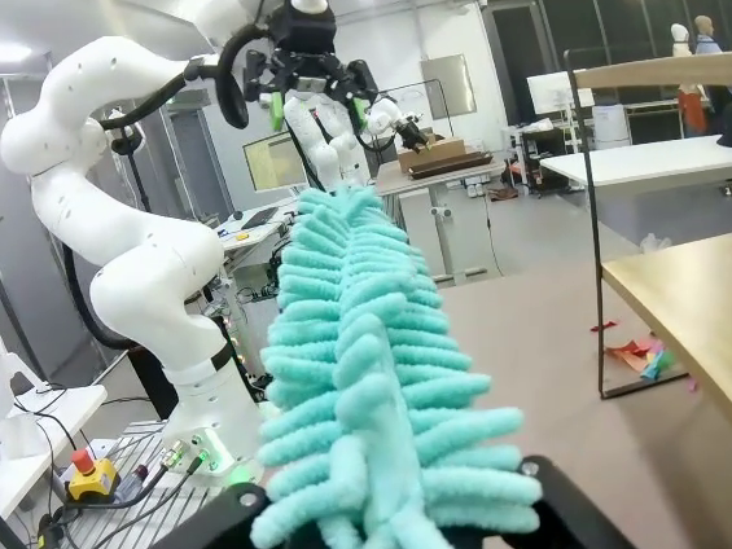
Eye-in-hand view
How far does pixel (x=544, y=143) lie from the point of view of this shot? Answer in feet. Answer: 17.1
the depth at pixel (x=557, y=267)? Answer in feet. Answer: 2.7
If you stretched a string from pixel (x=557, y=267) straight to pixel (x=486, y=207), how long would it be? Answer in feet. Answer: 13.0
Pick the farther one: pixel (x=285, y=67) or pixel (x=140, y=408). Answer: pixel (x=140, y=408)
